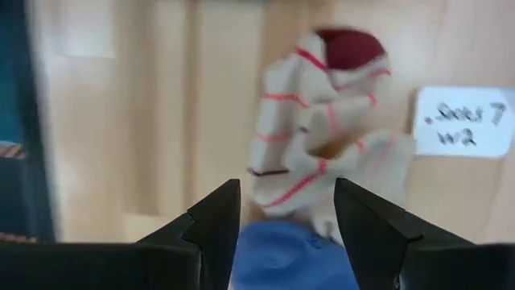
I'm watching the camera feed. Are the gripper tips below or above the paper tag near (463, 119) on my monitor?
Below
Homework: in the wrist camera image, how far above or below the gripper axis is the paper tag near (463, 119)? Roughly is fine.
Up by 0.02m
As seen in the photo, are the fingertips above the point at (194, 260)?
Yes
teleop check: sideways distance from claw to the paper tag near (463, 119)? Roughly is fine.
Right by 0.09m
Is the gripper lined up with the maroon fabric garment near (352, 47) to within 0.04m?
No
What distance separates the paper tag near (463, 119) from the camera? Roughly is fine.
About 0.13m
